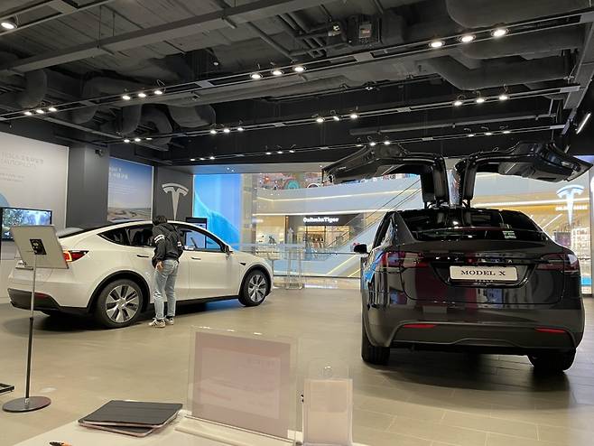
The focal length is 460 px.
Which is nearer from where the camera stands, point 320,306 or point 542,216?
point 320,306

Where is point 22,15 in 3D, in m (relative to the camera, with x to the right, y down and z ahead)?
(-3.29, -2.48, 5.47)

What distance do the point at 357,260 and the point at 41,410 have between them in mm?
12360

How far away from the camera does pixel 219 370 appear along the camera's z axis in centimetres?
125

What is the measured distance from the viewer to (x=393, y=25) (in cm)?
532

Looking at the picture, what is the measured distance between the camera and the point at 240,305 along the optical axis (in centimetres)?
791

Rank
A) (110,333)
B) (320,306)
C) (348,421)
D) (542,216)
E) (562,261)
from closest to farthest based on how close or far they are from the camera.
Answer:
(348,421), (562,261), (110,333), (320,306), (542,216)

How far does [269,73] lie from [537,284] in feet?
14.0

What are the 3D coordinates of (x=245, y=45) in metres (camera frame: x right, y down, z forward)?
(-0.74, -2.56, 6.60)

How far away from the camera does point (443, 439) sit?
7.96 feet

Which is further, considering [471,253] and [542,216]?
[542,216]

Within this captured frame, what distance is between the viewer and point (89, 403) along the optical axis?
2945mm

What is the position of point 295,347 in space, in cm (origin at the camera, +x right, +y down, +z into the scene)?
(0, 32, 118)

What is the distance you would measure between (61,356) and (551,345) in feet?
13.2

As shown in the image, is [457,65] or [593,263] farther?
[593,263]

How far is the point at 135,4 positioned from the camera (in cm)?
543

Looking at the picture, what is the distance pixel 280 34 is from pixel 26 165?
6.00m

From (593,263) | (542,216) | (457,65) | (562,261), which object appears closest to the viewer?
(562,261)

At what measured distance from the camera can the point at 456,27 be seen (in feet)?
16.9

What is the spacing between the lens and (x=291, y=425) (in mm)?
1190

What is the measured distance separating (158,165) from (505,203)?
10.4 meters

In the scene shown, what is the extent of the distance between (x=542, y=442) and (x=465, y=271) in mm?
1058

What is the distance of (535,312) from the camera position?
2934 millimetres
